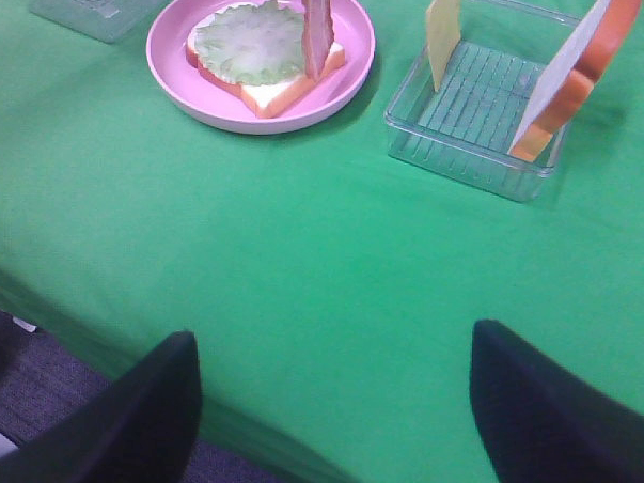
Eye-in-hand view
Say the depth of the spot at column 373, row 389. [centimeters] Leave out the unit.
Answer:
34.6
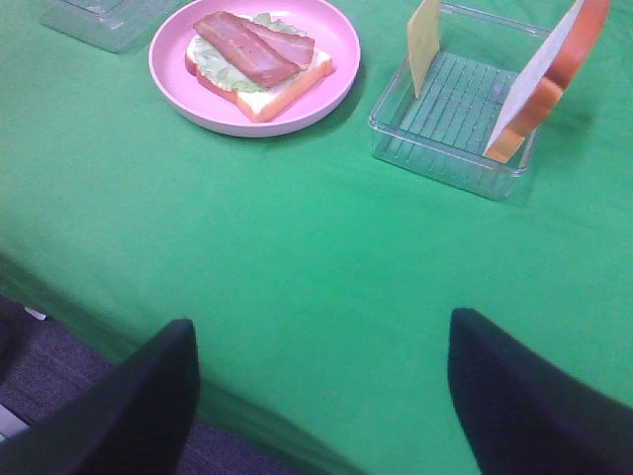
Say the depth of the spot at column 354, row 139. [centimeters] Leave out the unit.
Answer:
46.4
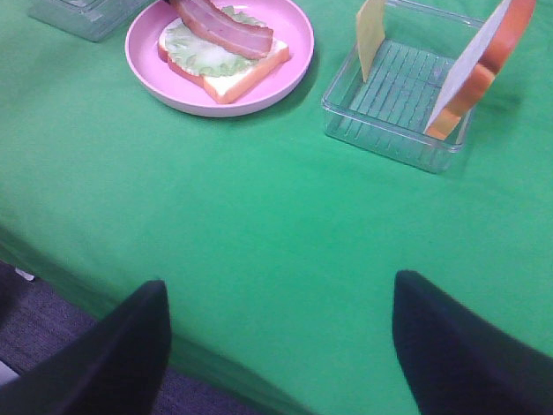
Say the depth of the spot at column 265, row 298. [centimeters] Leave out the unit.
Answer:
35.9
